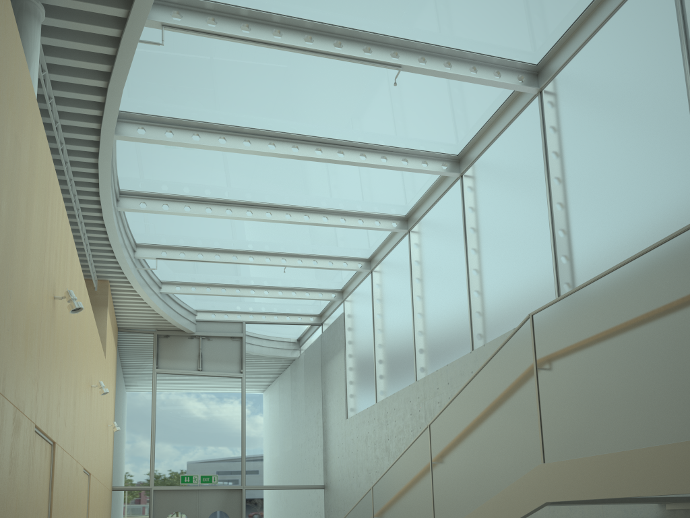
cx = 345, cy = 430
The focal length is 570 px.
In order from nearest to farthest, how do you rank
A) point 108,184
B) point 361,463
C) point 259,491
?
point 108,184 → point 361,463 → point 259,491

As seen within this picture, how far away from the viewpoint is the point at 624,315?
306 cm

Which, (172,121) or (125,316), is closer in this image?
(172,121)

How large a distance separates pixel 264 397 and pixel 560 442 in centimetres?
1056

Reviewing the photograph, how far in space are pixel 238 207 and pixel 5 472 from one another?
6.48 metres

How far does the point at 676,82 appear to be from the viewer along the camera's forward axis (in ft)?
15.2

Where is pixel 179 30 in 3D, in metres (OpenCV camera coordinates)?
(-1.46, -3.52, 5.05)

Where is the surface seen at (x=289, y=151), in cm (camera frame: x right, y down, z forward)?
(-69, -346, 711)

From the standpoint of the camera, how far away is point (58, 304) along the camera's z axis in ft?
15.8

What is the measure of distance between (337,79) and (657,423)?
5.26 metres

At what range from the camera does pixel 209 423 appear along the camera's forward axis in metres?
13.0

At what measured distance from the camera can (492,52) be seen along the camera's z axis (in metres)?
5.97

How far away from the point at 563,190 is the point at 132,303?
8.30 meters

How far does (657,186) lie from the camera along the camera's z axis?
189 inches

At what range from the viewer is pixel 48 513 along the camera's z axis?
15.6 feet

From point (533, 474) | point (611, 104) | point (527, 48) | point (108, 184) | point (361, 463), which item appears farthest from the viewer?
point (361, 463)

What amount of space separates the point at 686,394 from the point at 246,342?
1177 centimetres

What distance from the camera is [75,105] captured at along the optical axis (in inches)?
219

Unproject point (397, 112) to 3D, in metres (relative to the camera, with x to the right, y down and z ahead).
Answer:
(0.62, -3.77, 6.79)

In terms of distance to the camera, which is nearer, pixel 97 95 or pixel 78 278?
pixel 97 95

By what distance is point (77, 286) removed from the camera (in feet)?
19.4

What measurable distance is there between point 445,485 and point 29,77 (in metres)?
4.09

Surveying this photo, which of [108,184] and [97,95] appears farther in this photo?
[108,184]
